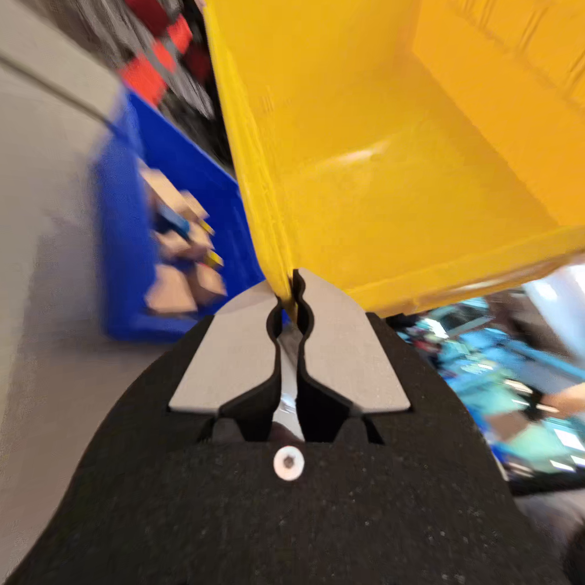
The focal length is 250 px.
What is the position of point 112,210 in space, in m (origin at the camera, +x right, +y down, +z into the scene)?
(-0.193, -0.088, 0.264)

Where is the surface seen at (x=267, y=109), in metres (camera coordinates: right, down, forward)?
(-0.028, -0.202, 0.270)

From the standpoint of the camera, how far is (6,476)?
0.147 metres

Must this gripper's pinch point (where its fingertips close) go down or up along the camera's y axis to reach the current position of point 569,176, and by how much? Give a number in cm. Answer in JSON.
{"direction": "up", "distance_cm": 6.6}

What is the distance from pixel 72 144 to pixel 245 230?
24.2 centimetres

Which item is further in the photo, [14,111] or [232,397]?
[14,111]

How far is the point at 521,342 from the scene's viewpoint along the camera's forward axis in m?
4.000

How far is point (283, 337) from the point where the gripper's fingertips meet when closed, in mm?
404

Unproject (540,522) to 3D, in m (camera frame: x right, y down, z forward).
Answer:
(0.213, 0.198, 0.211)

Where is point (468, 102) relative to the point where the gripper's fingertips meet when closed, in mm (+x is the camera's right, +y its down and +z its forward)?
(153, -155, 69)

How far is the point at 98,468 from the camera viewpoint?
5.2 centimetres

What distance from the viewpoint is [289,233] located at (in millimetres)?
211

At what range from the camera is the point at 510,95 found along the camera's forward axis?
17.9 cm

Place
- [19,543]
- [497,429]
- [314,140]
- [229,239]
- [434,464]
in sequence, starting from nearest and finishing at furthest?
[434,464]
[19,543]
[314,140]
[229,239]
[497,429]

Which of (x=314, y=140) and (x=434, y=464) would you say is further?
(x=314, y=140)

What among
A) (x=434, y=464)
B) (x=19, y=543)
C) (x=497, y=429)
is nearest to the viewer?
(x=434, y=464)

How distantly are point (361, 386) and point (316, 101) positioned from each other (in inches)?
12.14

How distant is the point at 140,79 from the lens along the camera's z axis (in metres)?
1.396

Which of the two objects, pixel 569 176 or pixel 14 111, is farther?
pixel 14 111

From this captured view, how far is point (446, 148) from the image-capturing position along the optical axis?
0.215 meters

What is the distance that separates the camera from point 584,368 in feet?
10.590

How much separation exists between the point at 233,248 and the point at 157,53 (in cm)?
167.2

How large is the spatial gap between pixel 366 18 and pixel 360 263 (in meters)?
0.232

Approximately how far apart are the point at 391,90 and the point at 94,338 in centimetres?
37.5

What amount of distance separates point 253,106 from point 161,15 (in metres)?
4.381

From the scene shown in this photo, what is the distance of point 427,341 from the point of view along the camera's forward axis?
4333mm

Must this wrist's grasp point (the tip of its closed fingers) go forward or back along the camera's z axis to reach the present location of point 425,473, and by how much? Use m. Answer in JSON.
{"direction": "back", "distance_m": 0.096}
